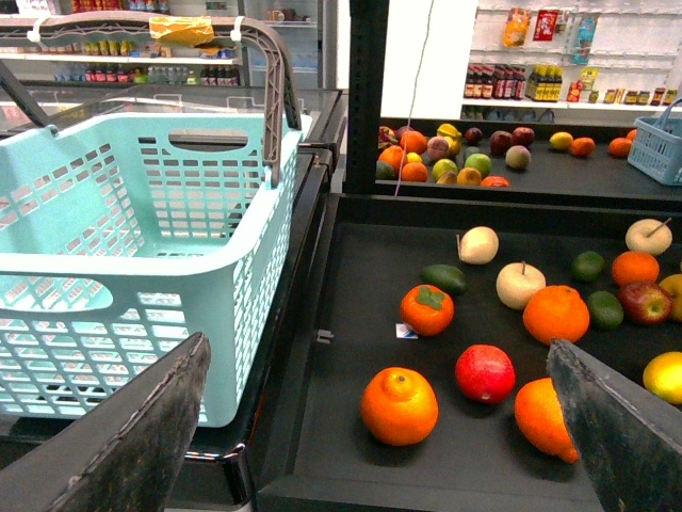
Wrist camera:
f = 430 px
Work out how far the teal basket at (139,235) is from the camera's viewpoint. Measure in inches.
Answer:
It's roughly 22.6 in from the lens.
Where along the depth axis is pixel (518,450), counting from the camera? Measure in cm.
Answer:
Roughly 51.6 cm.
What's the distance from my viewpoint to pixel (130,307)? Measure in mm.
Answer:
Roughly 247 mm.
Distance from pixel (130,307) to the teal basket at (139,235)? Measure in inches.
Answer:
roughly 14.4 in
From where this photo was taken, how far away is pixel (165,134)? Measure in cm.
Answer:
Roughly 53.9 cm.
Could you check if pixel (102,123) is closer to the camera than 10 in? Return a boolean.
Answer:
false
